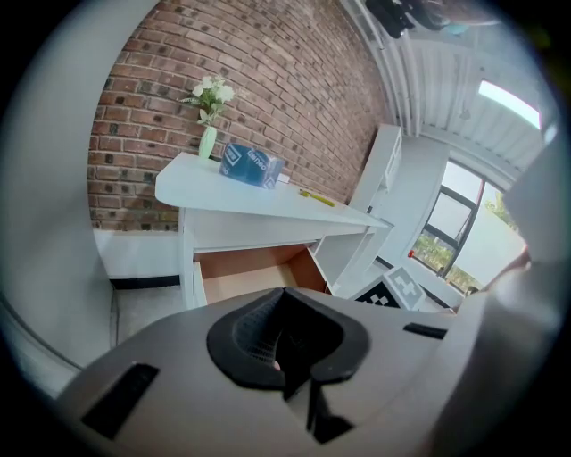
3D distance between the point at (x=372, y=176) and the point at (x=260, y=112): 4.6 feet
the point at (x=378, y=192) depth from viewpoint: 6.0 feet
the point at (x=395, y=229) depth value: 6.8 feet
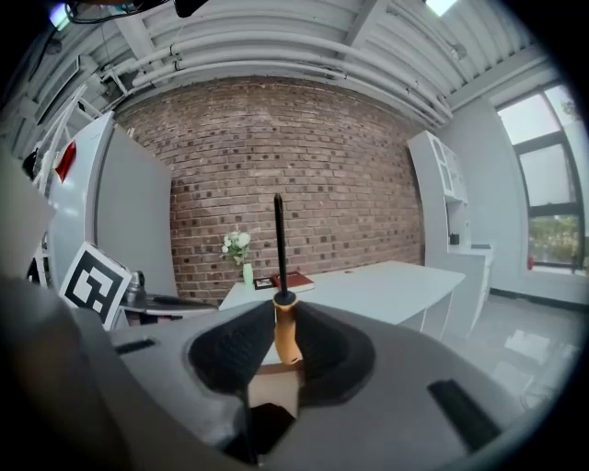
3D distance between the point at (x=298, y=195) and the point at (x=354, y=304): 2.3 feet
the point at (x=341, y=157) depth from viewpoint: 3.1 feet
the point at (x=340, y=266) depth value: 3.1 feet
